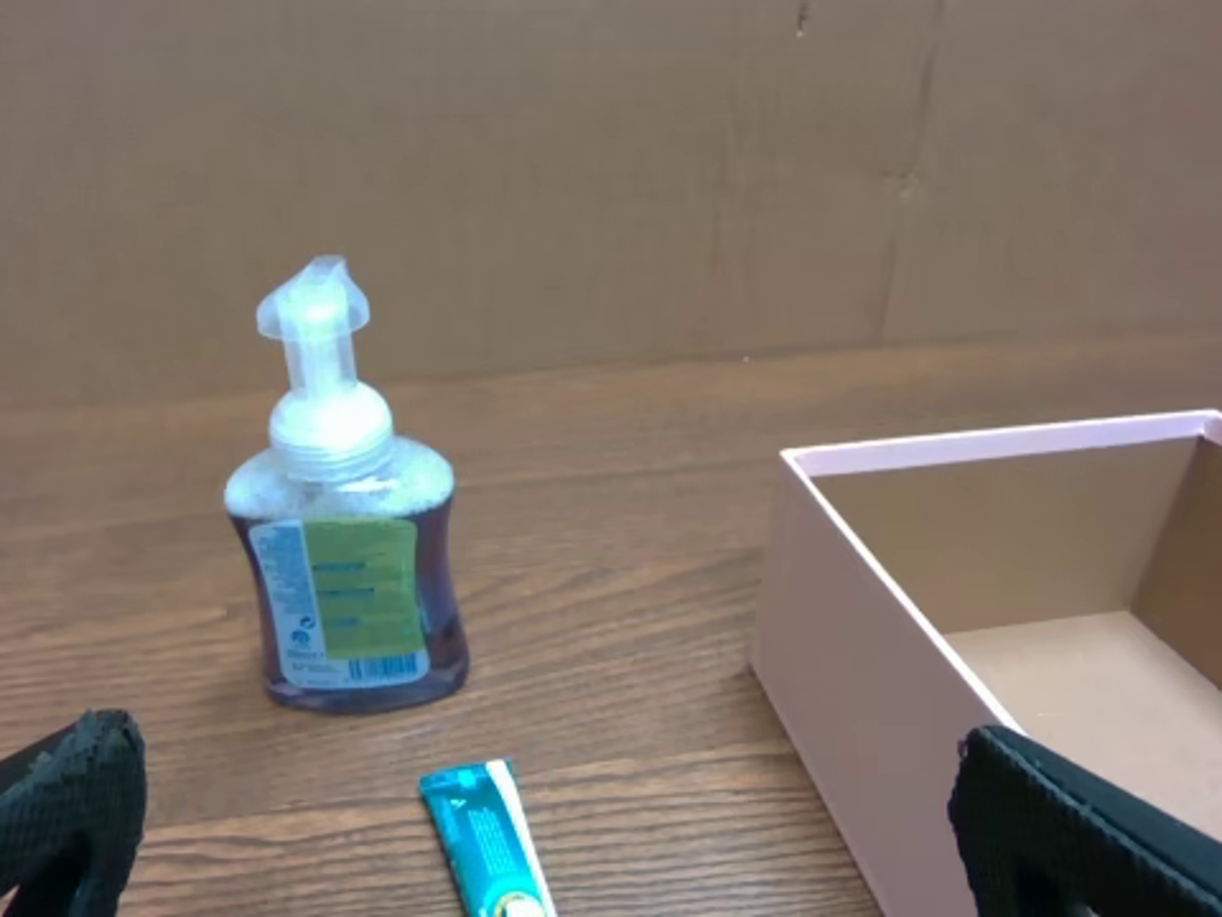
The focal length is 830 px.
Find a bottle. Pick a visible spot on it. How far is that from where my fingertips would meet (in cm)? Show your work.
Where the fingertips would meet: pixel (547, 756), depth ≈ 9.5 cm
Bottle: pixel (339, 495), depth ≈ 27.9 cm
Ahead = object depth - fingertip depth = 27.9 - 9.5 = 18.4 cm
Right of the fingertips ≈ -7.2 cm
Down from the fingertips ≈ -2.3 cm
Distance = sqrt(ahead^2 + right^2 + down^2) = sqrt(18.4^2 + (-7.2)^2 + (-2.3)^2) = 19.9 cm
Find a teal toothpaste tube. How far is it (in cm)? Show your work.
Pixel: (469, 793)
Opposite edges: (449, 858), (529, 833)
Size in the image = sqrt((529 - 449)^2 + (858 - 833)^2) = 84 px
Actual size ≈ 2.7 cm
Distance = focal length * actual size / size in the image = 830 * 2.7 / 84 = 26.7 cm
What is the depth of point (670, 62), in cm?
53.8
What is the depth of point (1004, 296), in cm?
66.8
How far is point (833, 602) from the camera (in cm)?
26.9
